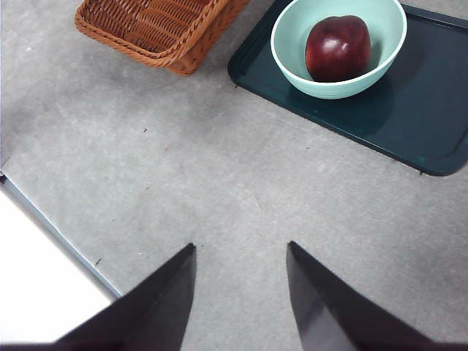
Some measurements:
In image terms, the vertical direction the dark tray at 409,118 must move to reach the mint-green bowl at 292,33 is up.
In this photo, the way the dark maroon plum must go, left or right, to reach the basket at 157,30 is left.
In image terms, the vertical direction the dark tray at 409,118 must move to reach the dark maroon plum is up.
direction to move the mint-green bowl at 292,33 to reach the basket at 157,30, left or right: left
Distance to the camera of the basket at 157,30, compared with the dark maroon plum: farther.
